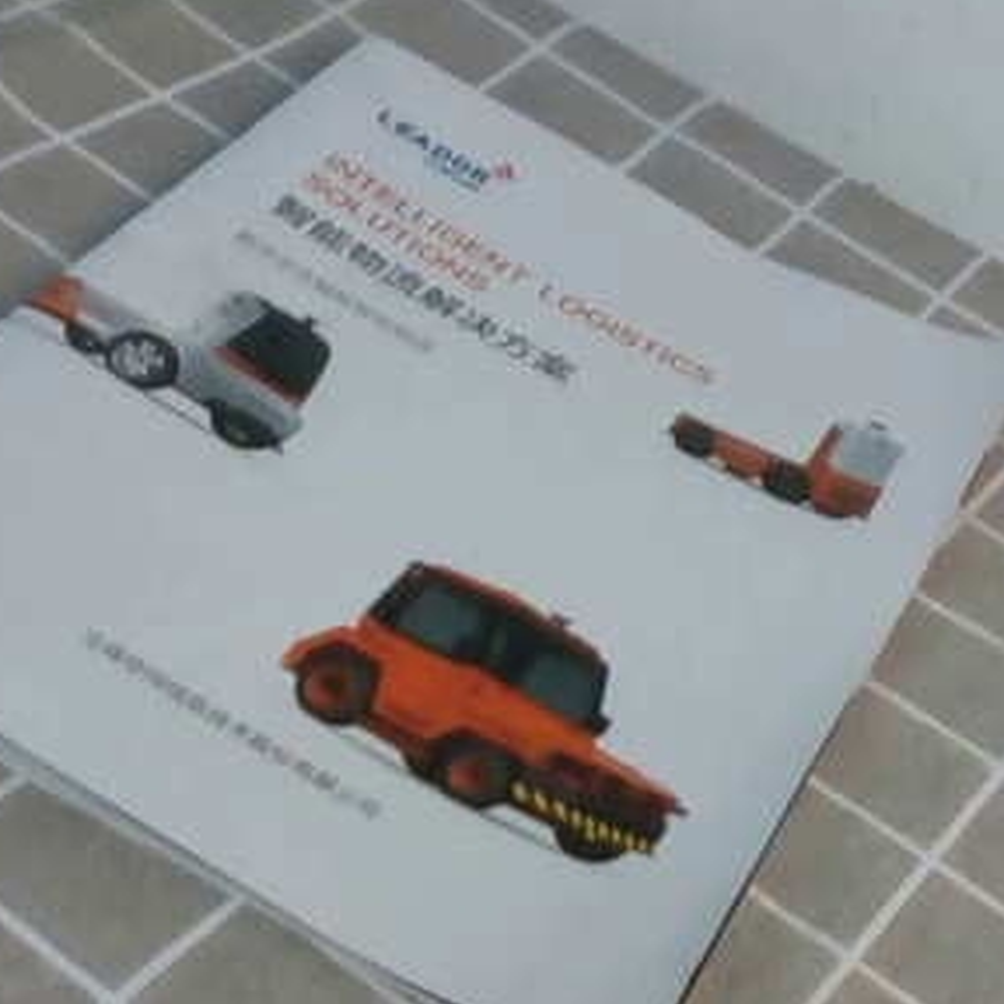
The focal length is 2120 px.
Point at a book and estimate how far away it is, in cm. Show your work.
Position in the image: (432, 536)
Edges: (39, 290), (825, 734)
Apparent size = sqrt((825 - 39)^2 + (734 - 290)^2) = 903 px
True size: about 21.2 cm
Depth = focal length * true size / apparent size = 2120 * 21.2 / 903 = 49.8 cm
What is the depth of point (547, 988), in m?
0.41
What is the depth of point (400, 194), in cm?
56.8
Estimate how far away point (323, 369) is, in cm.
51.4
